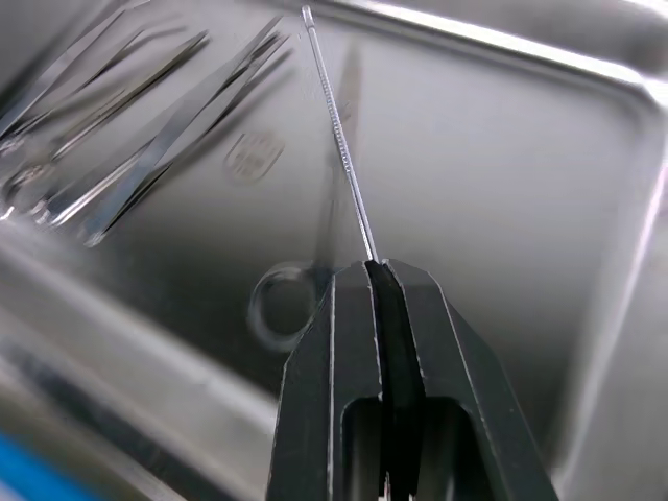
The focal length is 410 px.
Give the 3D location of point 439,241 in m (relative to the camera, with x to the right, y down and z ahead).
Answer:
(0.031, -0.001, 0.121)

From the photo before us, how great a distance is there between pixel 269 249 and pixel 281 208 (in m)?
0.015

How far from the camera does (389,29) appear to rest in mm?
159

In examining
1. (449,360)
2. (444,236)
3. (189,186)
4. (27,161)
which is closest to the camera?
(449,360)

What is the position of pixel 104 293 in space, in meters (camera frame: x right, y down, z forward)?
(-0.077, 0.016, 0.137)

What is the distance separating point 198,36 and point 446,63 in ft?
0.345

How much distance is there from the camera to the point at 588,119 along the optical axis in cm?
13.5

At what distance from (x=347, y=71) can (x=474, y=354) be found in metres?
0.125

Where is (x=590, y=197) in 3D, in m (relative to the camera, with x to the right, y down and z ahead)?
(0.076, -0.014, 0.121)

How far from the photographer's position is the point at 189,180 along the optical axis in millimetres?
143

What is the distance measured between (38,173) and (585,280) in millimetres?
201

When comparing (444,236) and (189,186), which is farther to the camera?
(189,186)

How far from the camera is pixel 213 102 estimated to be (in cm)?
15.5

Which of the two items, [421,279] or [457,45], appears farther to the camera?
[457,45]

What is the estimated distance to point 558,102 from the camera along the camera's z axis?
5.47 inches

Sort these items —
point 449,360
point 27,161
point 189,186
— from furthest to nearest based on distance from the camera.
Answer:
1. point 27,161
2. point 189,186
3. point 449,360

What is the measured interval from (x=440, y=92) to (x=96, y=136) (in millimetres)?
136

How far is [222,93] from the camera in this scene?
15.6 centimetres

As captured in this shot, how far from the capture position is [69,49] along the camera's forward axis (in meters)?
0.189

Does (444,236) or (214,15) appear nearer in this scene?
(444,236)

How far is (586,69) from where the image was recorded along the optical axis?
0.455 feet

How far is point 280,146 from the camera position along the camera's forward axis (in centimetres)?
14.4
